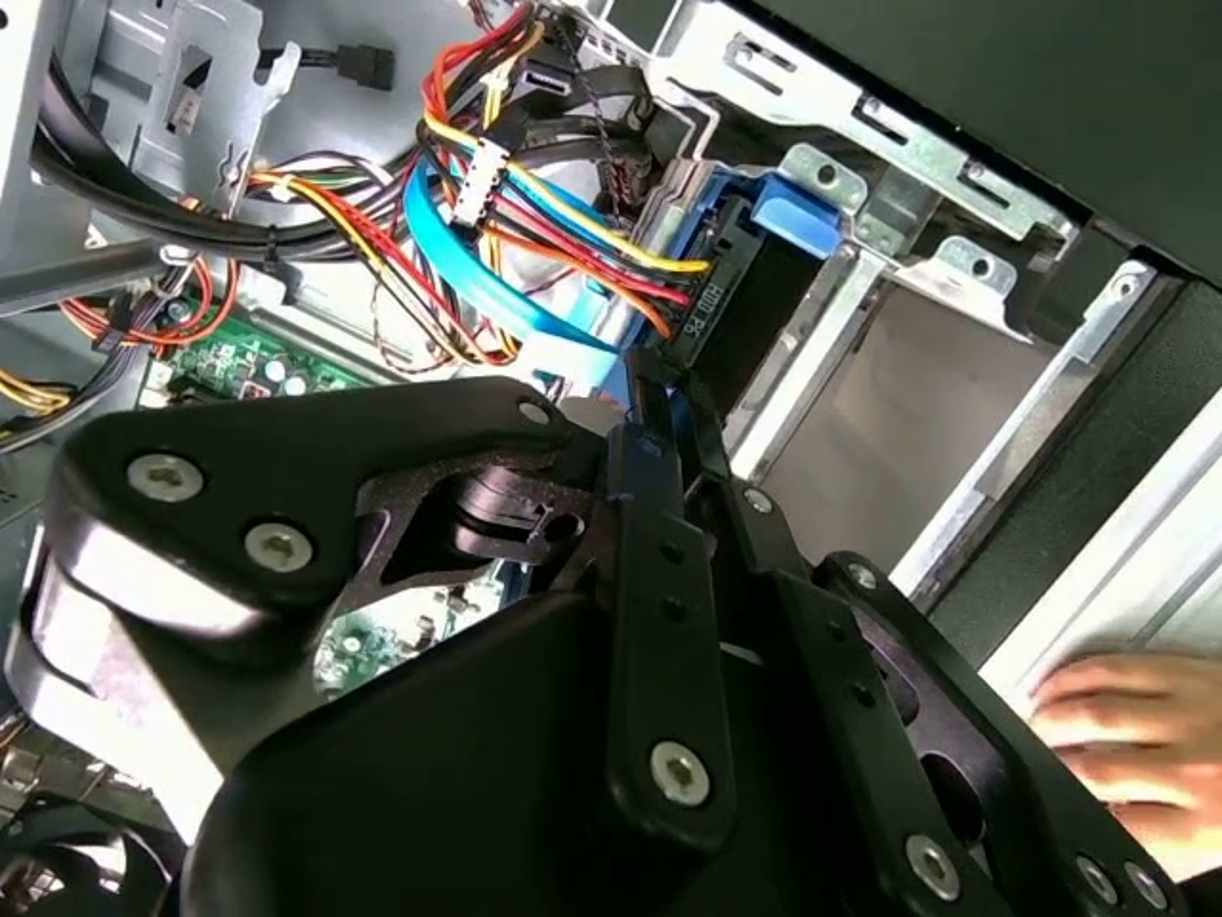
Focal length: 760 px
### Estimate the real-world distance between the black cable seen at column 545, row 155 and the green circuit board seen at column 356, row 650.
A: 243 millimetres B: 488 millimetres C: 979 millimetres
A

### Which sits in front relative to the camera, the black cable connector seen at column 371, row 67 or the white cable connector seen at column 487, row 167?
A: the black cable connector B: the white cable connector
B

